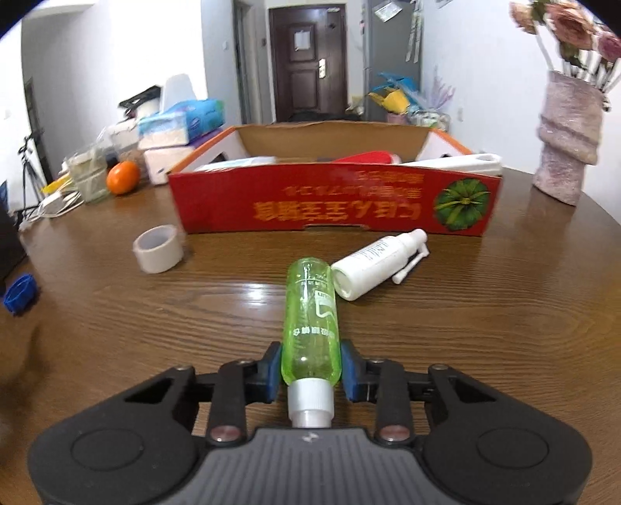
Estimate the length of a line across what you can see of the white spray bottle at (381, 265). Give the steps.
Actual span ≈ 3.0 cm
Edges: (373, 242), (387, 279)
Apparent span = sqrt((387 - 373)^2 + (279 - 242)^2) = 40 px
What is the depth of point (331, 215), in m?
0.27
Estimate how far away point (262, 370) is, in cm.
10.0
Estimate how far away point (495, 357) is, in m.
0.16
